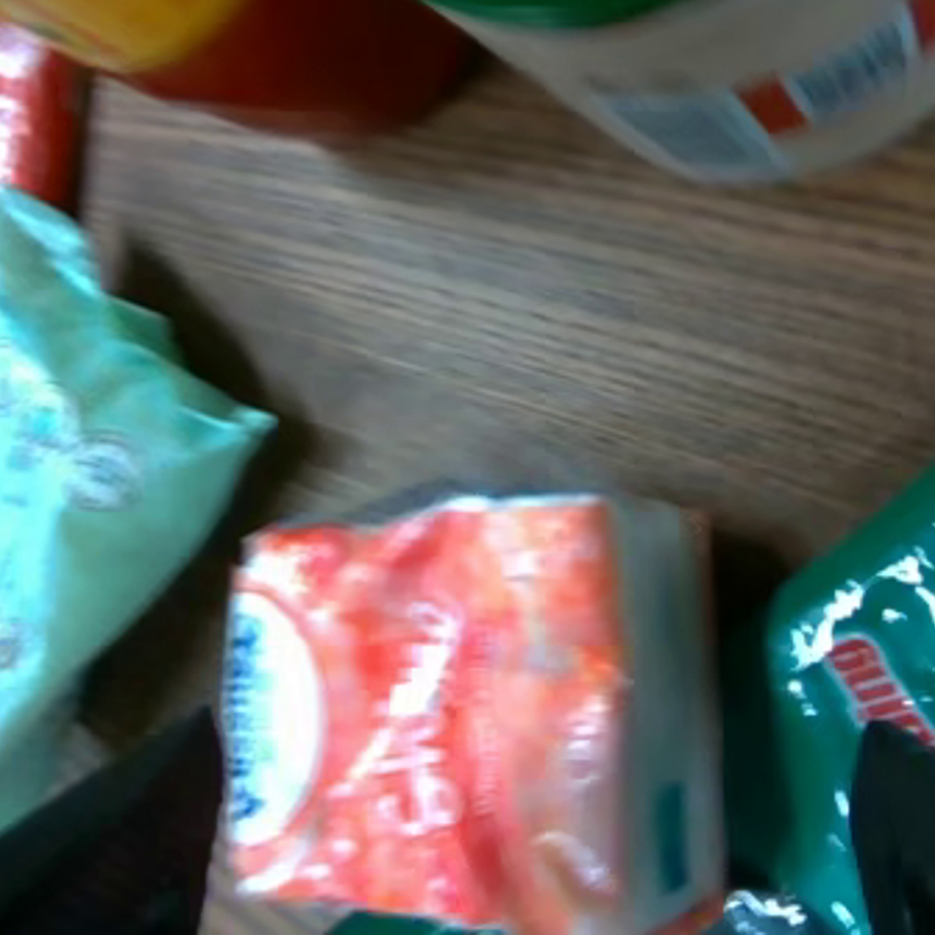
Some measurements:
- Should the camera swing right or left to bring the bottle at pixel 246,20 toward the centre of the view?
Options: left | right
- left
- Does the right half of the photo contain less or more of the packet at pixel 59,449 than the left half?
Options: less | more
- less
- Tracing a straight line with your finger from the packet at pixel 59,449 toward the bottle at pixel 246,20, do you move left or right?
Options: left | right
- right
